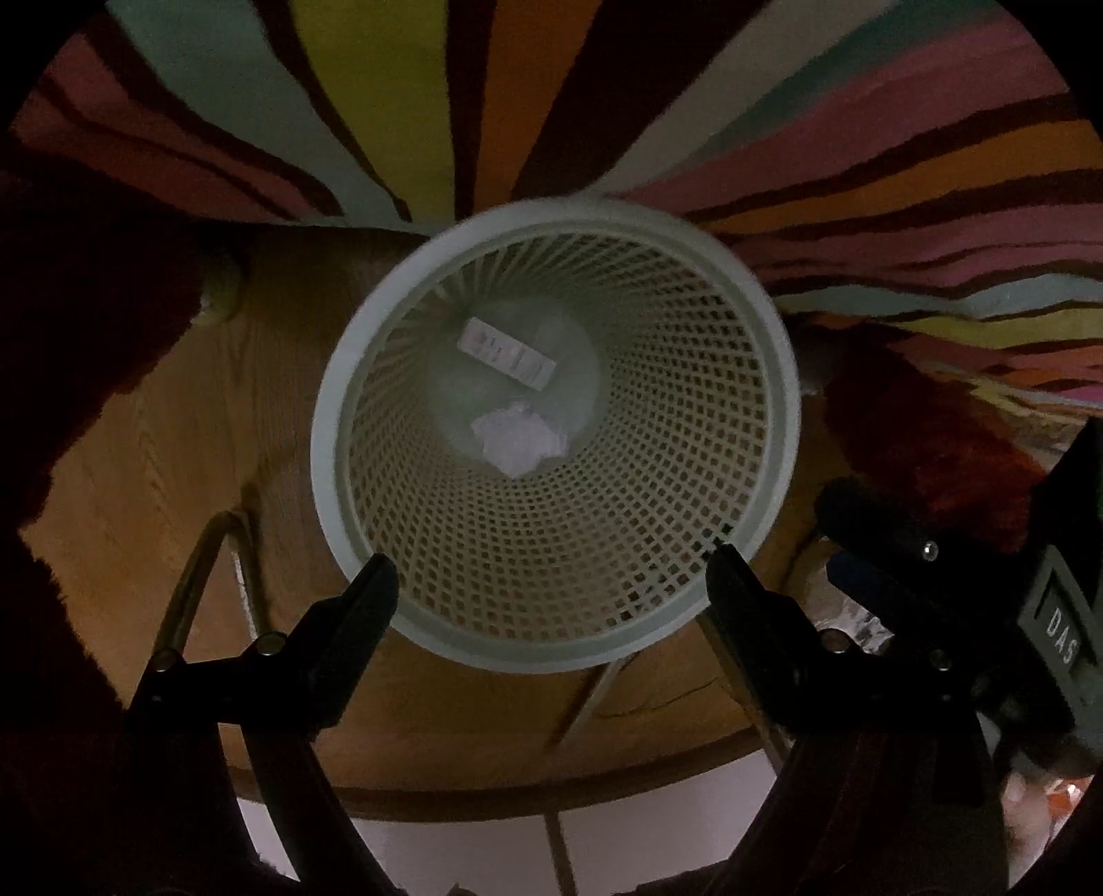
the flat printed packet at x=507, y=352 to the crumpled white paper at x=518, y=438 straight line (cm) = 7.6
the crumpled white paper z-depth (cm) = 37.1
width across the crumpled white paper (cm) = 6.5
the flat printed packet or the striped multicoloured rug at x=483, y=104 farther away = flat printed packet
